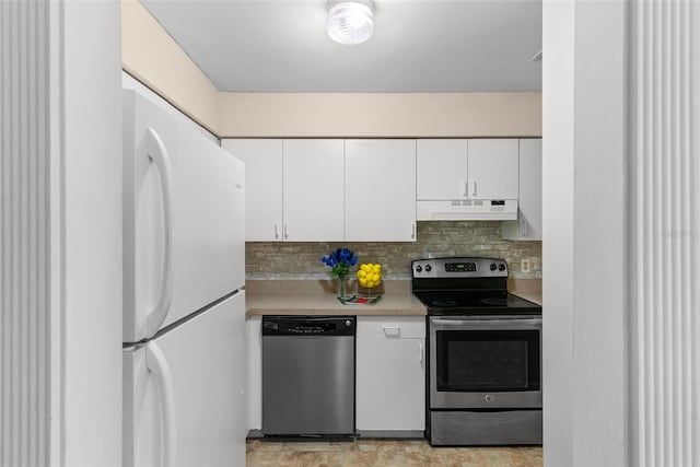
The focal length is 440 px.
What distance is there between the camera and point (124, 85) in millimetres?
1727

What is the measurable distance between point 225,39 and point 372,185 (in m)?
1.34

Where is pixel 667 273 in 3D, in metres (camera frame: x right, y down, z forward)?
(0.39, 0.05, 0.55)

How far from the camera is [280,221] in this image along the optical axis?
308 centimetres

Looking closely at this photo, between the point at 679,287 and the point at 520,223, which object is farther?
the point at 520,223

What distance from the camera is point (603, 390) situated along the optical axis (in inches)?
22.9

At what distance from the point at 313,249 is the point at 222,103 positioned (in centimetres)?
124

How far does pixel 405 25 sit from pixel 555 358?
1.77 metres

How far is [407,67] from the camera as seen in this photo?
2588 mm

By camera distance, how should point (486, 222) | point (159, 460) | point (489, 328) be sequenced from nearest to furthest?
1. point (159, 460)
2. point (489, 328)
3. point (486, 222)

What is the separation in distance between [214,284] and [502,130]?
8.02ft

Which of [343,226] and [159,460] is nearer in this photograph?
[159,460]

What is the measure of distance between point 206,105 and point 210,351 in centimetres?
191

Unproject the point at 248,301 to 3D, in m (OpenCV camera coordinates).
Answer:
(-0.70, 0.47, 3.09)

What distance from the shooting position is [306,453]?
269cm

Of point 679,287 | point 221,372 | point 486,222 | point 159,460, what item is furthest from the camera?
point 486,222

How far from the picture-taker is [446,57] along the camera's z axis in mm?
2447

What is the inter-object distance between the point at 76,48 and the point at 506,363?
2.76 metres

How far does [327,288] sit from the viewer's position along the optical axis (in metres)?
3.41

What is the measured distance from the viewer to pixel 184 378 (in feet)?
3.51

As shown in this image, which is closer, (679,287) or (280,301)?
(679,287)

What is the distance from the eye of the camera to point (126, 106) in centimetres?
86

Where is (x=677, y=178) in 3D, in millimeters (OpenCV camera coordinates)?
(407, -68, 551)
